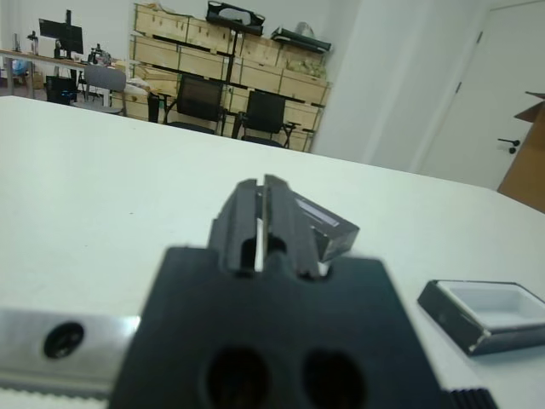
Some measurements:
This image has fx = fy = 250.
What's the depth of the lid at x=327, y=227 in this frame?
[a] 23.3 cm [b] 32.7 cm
a
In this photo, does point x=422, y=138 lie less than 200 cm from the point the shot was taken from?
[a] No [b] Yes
a
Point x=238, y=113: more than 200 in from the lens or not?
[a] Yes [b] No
b
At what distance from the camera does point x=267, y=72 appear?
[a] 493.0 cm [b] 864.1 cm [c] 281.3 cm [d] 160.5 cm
c
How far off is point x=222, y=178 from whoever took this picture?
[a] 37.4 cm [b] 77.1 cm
a
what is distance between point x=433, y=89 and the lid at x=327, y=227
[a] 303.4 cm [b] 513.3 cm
a
